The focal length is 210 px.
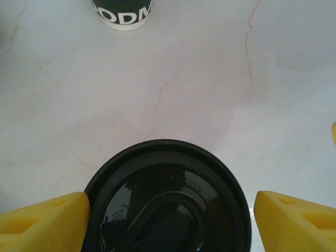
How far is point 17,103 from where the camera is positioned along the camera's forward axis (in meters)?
0.200

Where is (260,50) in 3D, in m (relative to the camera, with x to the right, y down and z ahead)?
(0.109, -0.089, 0.244)

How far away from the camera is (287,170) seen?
0.217m

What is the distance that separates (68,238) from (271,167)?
20.1 centimetres

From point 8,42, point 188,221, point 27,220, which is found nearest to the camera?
point 27,220

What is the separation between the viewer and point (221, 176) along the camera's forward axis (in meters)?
0.110

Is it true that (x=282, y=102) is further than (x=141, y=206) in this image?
Yes

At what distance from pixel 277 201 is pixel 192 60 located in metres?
0.184

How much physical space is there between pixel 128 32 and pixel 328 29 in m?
0.252

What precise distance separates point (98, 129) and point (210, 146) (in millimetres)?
113

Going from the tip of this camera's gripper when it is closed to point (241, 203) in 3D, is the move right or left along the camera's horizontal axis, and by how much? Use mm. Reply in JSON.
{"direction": "right", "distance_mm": 37}

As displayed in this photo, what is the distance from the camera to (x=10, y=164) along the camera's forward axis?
0.188m

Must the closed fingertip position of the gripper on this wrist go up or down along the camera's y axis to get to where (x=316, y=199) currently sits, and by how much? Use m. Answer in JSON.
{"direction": "down", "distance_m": 0.042}

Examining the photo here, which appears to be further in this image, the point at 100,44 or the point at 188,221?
the point at 100,44

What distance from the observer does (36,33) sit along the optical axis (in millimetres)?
217

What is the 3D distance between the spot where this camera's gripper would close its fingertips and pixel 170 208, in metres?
0.006

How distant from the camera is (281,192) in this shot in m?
0.211

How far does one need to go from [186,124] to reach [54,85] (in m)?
0.140

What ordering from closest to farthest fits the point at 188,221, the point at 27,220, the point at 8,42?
the point at 27,220
the point at 188,221
the point at 8,42

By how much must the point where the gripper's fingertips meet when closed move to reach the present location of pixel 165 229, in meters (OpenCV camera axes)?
(-0.003, 0.014, 0.002)

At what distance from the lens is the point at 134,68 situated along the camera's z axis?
8.71 inches

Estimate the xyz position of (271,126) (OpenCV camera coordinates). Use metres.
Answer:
(0.113, 0.001, 0.225)

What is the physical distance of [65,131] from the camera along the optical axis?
0.199 meters

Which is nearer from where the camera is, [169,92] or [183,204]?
[183,204]

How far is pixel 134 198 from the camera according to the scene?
100 millimetres

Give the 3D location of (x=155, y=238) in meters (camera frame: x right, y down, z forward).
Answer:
(-0.006, 0.052, 0.095)

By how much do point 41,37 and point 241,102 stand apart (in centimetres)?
22.5
